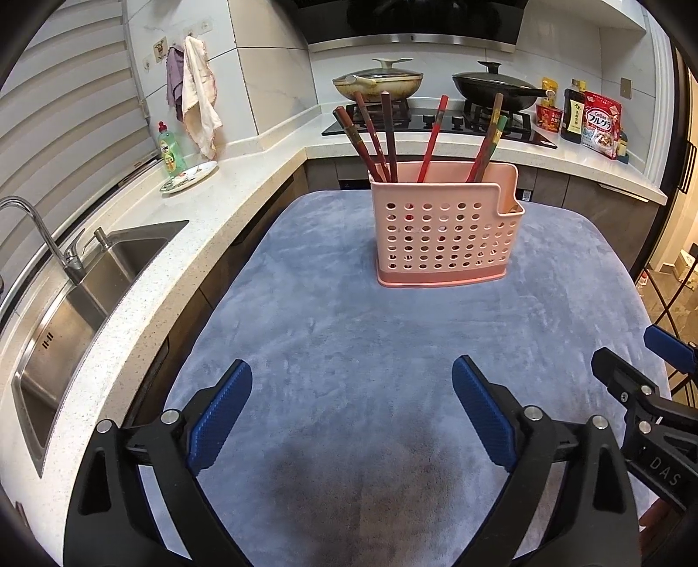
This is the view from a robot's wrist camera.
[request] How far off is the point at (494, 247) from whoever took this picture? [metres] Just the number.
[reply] 0.300
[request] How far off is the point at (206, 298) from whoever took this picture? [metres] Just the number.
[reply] 0.412
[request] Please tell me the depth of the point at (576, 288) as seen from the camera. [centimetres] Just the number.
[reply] 30.0
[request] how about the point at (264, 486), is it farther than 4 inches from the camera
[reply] Yes
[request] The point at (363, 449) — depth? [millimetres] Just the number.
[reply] 213
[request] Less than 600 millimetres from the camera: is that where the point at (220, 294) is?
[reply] Yes
